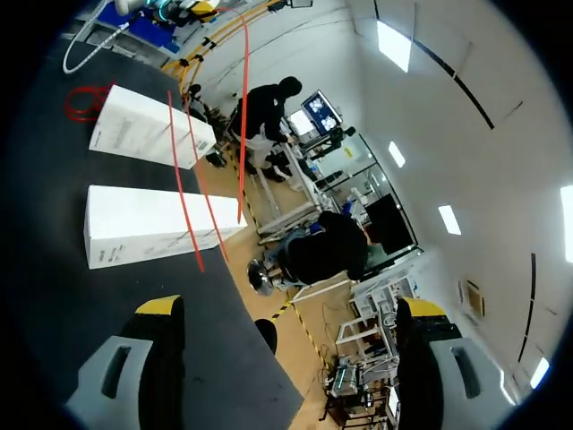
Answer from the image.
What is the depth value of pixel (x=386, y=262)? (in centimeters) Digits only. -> 521.7
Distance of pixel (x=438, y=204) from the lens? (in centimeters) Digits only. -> 287.4
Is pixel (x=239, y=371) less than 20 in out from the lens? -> Yes
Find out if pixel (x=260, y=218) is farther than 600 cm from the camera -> No
